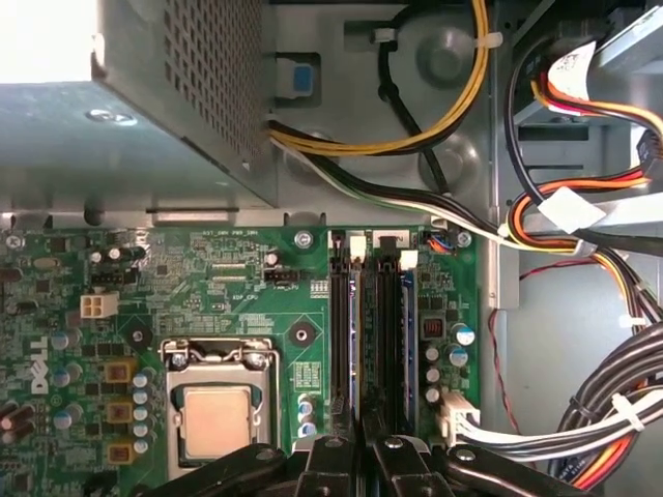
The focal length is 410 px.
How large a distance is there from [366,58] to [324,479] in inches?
7.12

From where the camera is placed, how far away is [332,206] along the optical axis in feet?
0.640

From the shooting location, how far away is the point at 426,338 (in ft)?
0.587

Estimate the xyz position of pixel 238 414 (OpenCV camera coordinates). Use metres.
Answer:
(-0.041, 0.071, 0.182)

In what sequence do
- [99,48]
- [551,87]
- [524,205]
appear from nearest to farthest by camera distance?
[99,48], [551,87], [524,205]

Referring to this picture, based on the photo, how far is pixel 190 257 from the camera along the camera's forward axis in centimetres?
18.7

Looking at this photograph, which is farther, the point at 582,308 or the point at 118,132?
the point at 582,308

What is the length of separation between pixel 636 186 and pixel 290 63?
0.151 meters

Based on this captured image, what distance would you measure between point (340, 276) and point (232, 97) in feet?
0.278

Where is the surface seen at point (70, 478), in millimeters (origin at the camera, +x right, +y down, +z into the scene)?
(-119, 104, 187)

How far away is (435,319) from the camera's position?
18.1 centimetres

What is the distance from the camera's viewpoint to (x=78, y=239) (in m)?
0.186

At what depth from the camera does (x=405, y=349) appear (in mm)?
169

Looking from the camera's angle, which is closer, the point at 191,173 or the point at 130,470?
the point at 191,173

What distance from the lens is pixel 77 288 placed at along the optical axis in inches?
7.34

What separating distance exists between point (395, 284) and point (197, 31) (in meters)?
0.123

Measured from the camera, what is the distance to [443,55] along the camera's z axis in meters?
0.196

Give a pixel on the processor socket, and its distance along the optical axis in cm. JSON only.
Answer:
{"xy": [219, 415], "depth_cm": 18.1}
